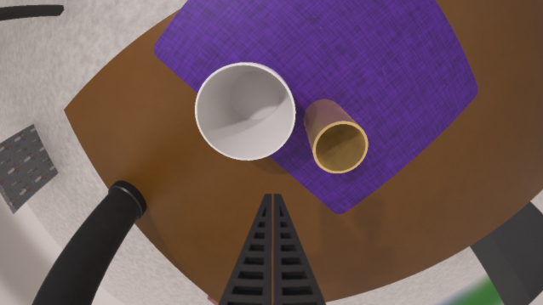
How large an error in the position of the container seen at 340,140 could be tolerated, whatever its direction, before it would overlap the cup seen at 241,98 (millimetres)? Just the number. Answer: 23
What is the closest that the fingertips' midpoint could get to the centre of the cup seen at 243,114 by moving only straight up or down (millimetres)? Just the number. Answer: 44
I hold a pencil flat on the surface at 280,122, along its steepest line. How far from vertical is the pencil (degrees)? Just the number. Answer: 9
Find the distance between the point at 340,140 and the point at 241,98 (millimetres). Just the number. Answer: 140
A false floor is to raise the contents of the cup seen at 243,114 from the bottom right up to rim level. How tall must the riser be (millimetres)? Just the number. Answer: 88
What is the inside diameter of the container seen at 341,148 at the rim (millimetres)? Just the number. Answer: 51
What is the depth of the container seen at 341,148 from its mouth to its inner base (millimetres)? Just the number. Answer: 88
